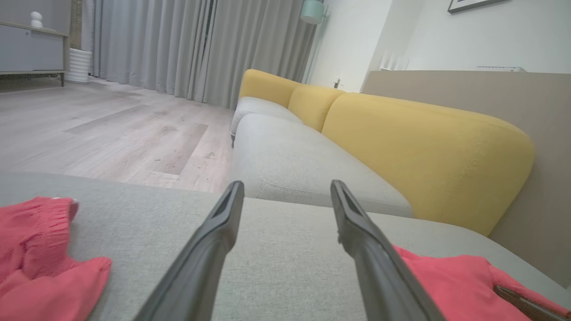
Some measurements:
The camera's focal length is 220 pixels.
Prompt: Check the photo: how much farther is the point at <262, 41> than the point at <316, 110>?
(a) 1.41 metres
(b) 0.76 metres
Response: a

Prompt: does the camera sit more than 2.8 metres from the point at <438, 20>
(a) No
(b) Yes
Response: a

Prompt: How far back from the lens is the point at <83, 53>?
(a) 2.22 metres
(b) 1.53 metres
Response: a

